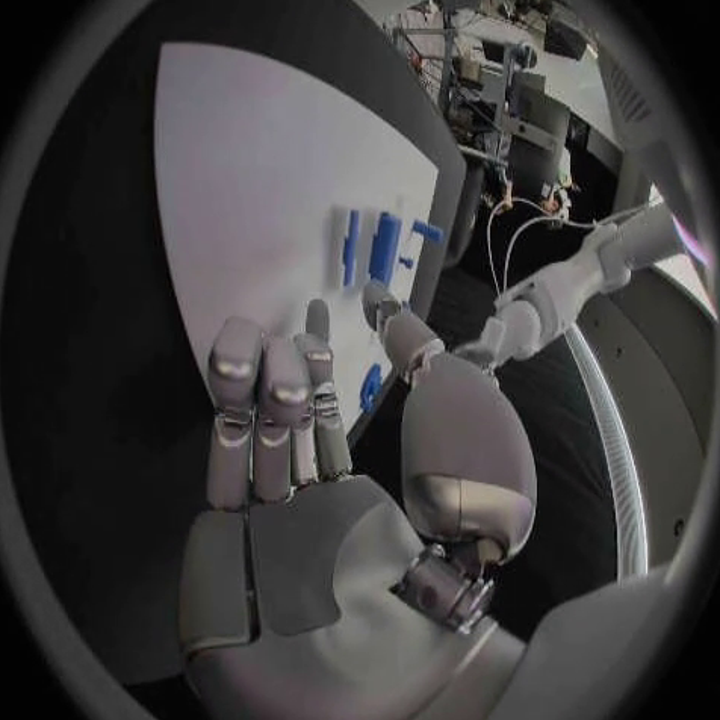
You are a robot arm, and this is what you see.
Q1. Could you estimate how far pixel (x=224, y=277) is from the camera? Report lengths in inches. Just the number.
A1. 3.3

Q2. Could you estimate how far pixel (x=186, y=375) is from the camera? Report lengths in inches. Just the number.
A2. 3.4

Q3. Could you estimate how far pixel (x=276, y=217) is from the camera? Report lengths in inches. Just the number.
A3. 3.8

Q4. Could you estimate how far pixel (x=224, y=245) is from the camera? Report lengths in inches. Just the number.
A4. 3.1

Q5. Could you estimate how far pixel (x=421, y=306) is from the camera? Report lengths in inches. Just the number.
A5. 23.4

